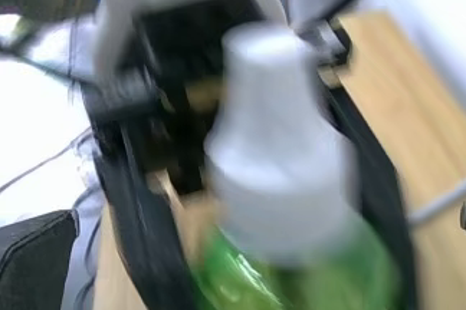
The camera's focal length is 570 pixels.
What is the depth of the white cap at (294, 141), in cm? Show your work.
True span ≈ 2.6 cm
Edges: (206, 151), (342, 136)
Span in pixels = √((342 − 206)² + (151 − 136)²) = 137 px
Depth = focal length × true span ÷ span in pixels = 570 × 2.6 ÷ 137 = 10.8 cm
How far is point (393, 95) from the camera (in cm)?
48.3
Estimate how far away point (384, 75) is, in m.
0.509
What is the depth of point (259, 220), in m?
0.105
